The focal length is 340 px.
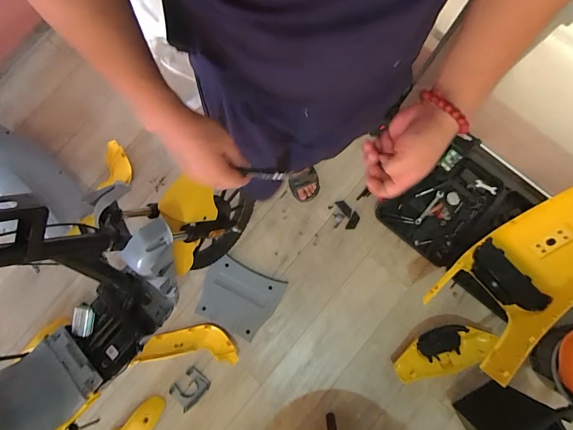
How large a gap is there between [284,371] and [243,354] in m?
0.163

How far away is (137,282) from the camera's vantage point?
1032 millimetres

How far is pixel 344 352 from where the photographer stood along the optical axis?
1238 millimetres

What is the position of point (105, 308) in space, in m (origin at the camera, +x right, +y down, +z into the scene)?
(-0.568, 0.293, 1.050)

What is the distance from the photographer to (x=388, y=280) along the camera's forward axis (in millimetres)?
1279

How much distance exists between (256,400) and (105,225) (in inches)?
32.67

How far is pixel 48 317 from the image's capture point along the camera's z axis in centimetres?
124.1

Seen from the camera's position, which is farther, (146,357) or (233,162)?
(146,357)

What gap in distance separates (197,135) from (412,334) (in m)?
1.140

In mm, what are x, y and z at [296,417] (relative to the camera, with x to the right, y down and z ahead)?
(37, 739, 1219)

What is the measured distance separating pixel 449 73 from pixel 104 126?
144.2 centimetres

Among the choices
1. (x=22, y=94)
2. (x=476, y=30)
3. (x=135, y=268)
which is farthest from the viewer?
(x=22, y=94)

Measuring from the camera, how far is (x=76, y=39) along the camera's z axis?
343 mm

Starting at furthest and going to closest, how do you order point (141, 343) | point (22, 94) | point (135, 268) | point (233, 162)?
point (22, 94) > point (141, 343) > point (135, 268) > point (233, 162)

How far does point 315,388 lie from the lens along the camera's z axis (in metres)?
1.214

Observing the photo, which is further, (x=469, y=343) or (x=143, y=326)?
(x=469, y=343)

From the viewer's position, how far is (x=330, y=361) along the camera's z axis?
4.015 feet

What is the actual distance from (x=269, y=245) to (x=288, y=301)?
22.5 cm

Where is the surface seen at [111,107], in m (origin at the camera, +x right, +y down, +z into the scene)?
(-0.751, -0.460, 1.437)

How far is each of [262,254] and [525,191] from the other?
102.1cm

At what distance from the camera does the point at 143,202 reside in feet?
4.428

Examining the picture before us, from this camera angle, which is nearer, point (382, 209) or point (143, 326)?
point (143, 326)

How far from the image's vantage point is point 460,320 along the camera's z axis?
1.239 metres
